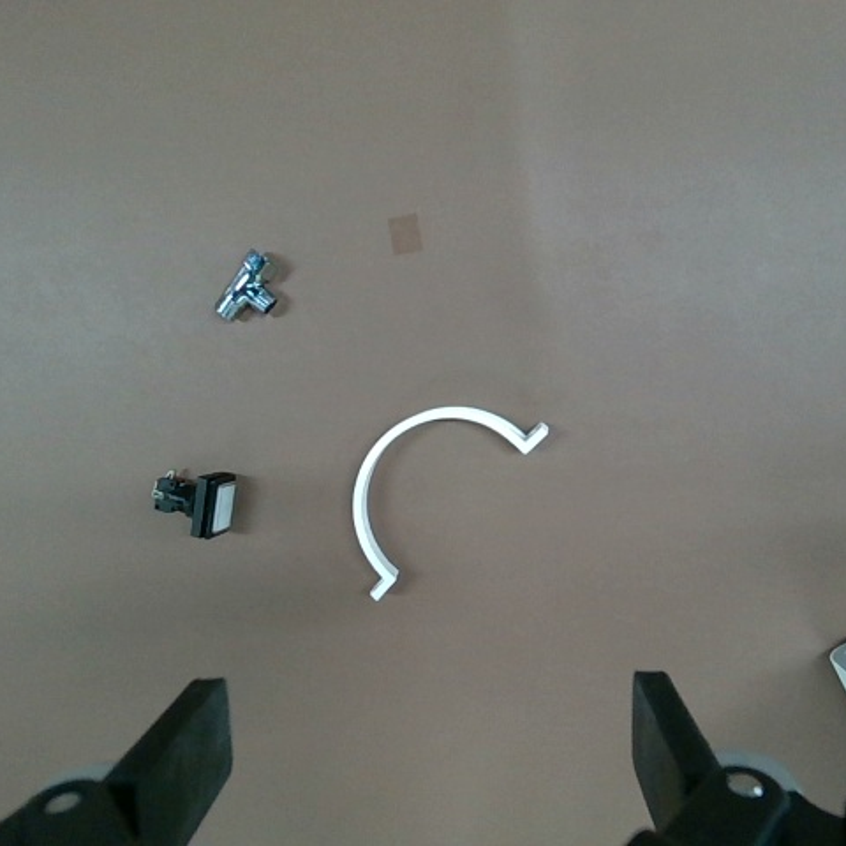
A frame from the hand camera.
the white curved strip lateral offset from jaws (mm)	right by 48
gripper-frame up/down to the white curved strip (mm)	up by 21
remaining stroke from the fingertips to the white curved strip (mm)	378
